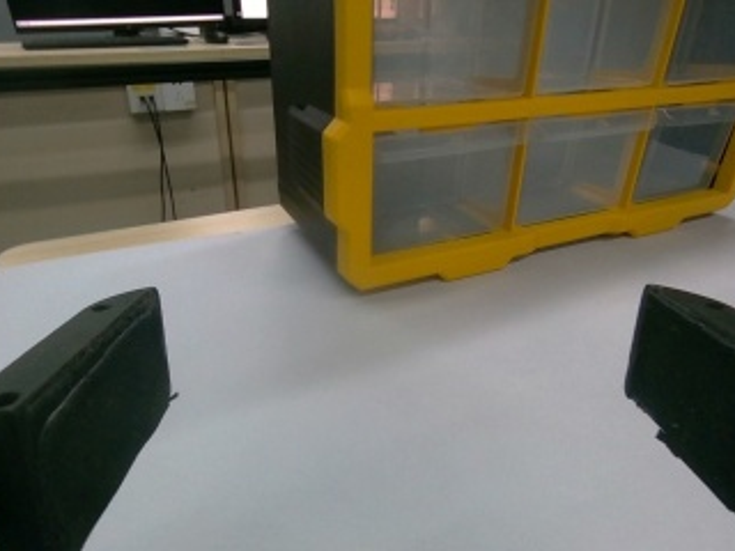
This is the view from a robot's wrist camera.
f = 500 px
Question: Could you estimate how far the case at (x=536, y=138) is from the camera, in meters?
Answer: Roughly 0.337m from the viewpoint.

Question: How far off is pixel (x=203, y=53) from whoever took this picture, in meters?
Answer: Close to 1.118m.

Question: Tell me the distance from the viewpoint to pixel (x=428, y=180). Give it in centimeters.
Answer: It's 33.3cm away.

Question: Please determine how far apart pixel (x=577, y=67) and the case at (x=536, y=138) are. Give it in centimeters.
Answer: About 6.1cm apart.

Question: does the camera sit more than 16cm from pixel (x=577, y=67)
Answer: yes

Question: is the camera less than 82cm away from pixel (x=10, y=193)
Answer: no

